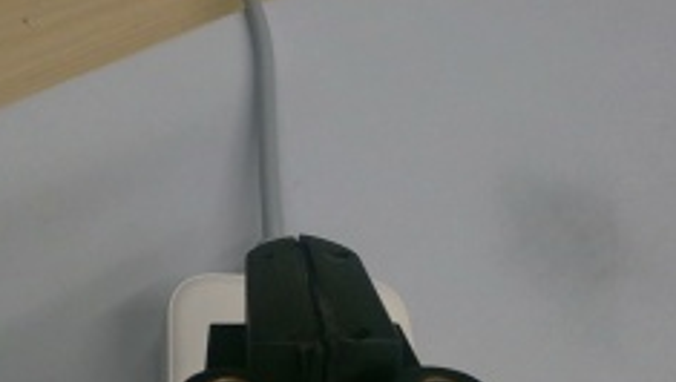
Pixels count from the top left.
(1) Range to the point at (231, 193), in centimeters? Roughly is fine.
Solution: Roughly 22cm.
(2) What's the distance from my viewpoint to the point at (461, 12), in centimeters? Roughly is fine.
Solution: Somewhere near 32cm.
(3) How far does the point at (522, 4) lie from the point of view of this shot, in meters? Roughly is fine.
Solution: About 0.34m.
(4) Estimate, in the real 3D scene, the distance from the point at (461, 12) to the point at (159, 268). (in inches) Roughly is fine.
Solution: 8in or so.
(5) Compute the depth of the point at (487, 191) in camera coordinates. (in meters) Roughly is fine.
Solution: About 0.26m.
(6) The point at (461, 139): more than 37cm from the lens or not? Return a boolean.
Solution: false
